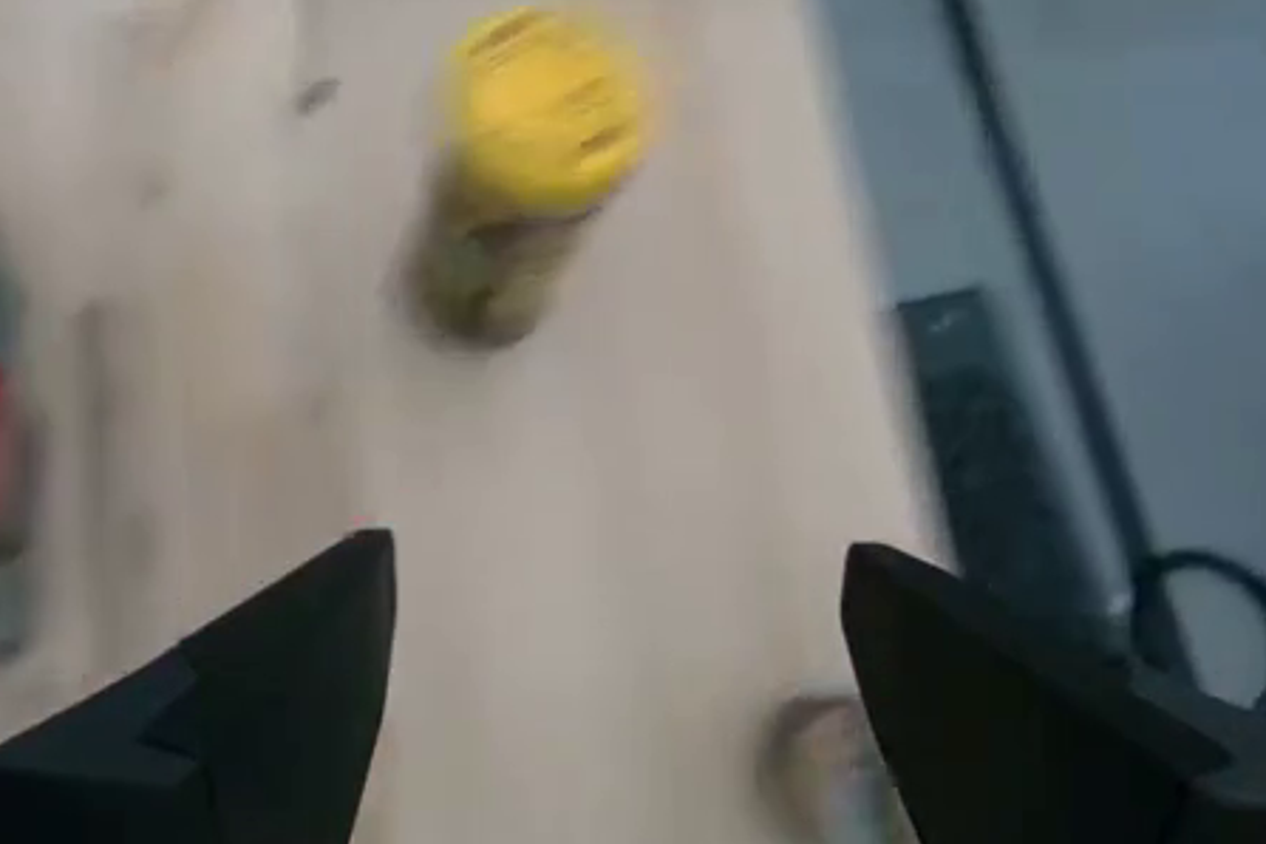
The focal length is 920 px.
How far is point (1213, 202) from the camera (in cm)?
167.5
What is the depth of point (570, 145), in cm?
20.3
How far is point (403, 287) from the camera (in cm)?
30.3
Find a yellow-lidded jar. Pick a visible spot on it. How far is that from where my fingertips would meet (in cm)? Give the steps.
Where the fingertips would meet: at (628, 577), depth ≈ 10.9 cm
Yellow-lidded jar: at (545, 83), depth ≈ 20.5 cm
Forward = object depth - fingertip depth = 20.5 - 10.9 = 9.6 cm
Right of the fingertips ≈ -0.9 cm
Down from the fingertips ≈ -9.4 cm
Distance = sqrt(forward^2 + right^2 + down^2) = sqrt(9.6^2 + (-0.9)^2 + (-9.4)^2) = 13.5 cm
